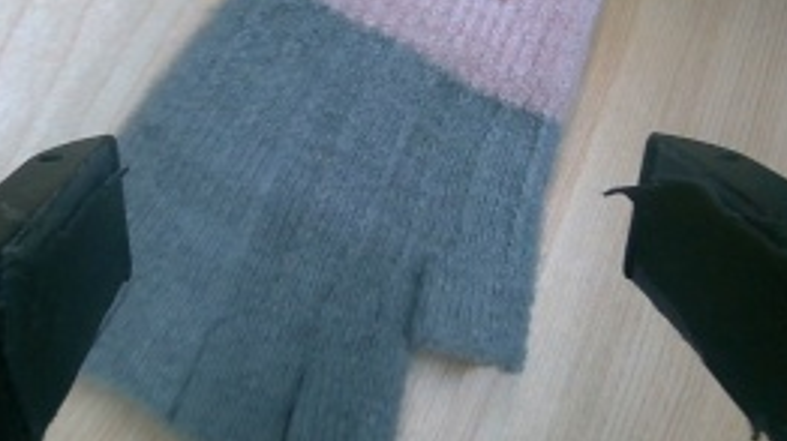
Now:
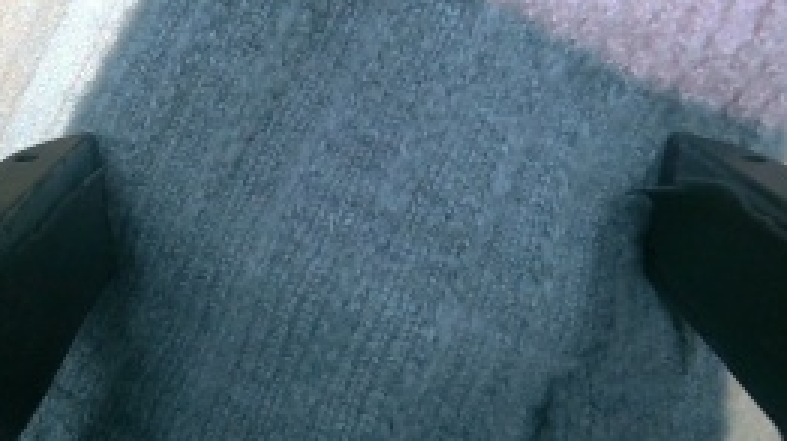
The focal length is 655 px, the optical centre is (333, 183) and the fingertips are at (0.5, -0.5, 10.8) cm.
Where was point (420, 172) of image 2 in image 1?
[359, 130]
